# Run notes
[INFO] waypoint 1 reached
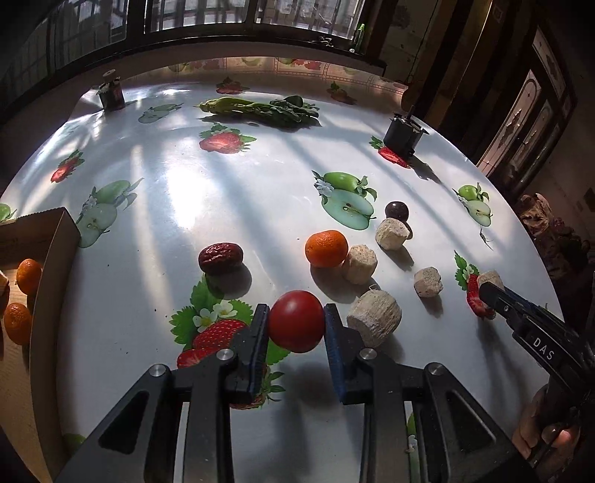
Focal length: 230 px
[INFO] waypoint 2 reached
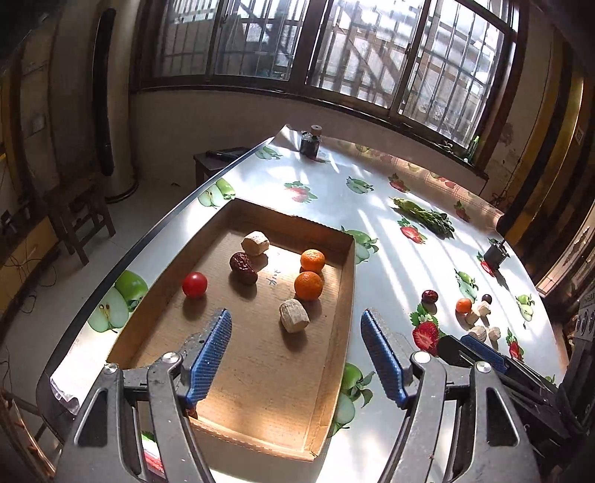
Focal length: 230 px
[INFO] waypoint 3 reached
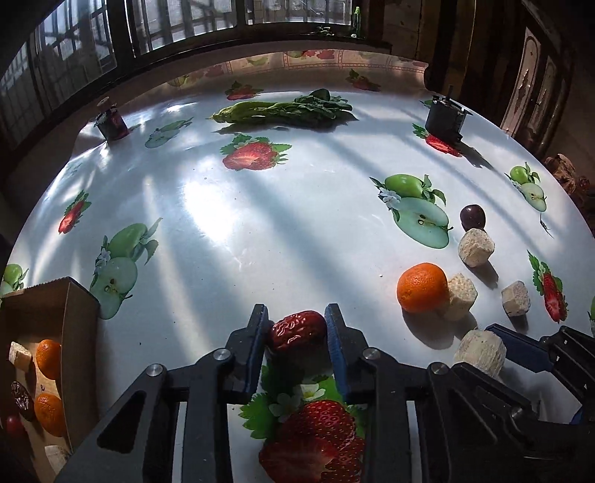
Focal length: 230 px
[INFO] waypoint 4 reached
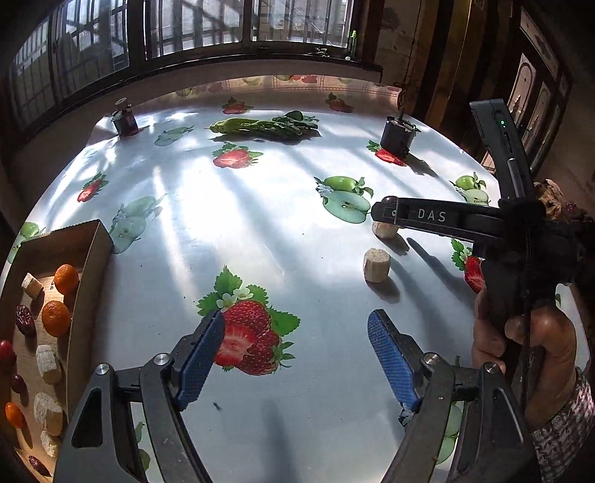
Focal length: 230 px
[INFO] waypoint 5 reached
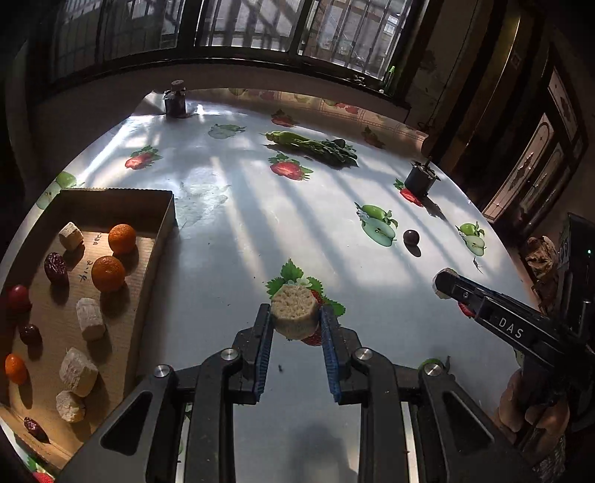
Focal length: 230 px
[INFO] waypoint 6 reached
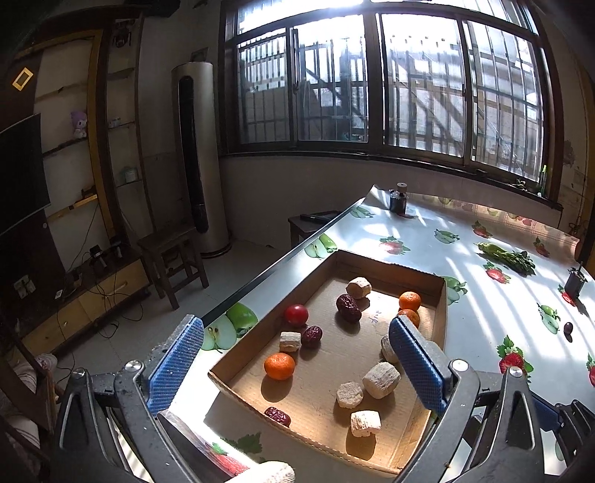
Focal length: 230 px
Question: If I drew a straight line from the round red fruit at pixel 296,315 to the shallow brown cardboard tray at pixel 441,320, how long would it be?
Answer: 20 centimeters

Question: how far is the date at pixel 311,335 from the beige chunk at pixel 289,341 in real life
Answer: 3 centimeters

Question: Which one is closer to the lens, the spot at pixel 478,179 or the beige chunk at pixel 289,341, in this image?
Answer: The beige chunk at pixel 289,341

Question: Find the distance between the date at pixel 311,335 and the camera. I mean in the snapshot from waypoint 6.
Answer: 26 centimeters

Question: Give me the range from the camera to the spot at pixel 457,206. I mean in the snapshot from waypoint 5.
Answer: 45 centimeters

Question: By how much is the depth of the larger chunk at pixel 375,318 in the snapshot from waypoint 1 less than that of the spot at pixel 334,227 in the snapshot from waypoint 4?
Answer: 10 centimeters

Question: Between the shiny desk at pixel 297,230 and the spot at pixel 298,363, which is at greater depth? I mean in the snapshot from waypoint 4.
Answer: The shiny desk at pixel 297,230

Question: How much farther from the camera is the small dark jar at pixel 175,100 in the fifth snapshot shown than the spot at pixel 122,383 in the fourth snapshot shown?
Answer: 37 centimeters

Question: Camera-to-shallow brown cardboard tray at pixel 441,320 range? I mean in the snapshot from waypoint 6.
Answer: 25 centimeters

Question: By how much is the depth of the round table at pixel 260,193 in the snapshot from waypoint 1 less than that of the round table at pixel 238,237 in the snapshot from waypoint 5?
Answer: 4 centimeters

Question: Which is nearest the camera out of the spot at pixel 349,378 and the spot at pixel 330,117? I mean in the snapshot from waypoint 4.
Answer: The spot at pixel 349,378

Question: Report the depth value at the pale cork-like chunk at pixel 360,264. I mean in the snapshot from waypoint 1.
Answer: 16 centimeters

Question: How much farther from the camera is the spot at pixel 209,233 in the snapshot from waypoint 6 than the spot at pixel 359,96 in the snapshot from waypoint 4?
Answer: 134 centimeters

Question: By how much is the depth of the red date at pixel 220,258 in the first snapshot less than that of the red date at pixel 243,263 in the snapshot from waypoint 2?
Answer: 12 centimeters

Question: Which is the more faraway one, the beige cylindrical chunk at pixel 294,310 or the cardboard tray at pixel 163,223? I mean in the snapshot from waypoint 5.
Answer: The cardboard tray

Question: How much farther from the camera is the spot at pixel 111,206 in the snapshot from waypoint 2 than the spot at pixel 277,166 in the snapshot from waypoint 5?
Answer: 98 centimeters

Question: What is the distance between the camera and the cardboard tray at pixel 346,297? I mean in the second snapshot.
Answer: 27 centimeters

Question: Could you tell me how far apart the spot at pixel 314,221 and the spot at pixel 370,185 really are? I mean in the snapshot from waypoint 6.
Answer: 43 centimeters

